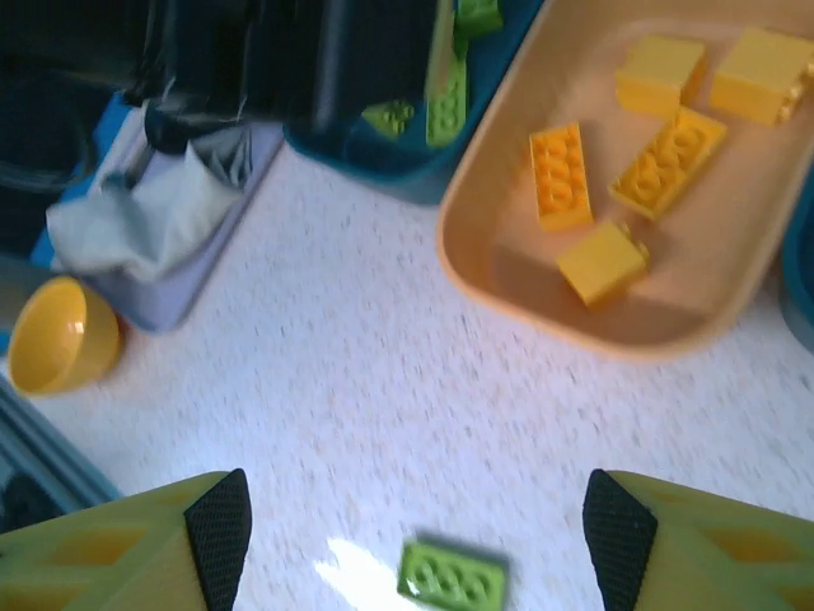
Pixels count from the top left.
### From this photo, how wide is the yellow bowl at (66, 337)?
0.11m

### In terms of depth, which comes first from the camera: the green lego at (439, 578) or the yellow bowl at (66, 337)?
the green lego

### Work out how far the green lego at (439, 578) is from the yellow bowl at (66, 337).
0.43m

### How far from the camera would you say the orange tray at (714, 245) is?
0.28m

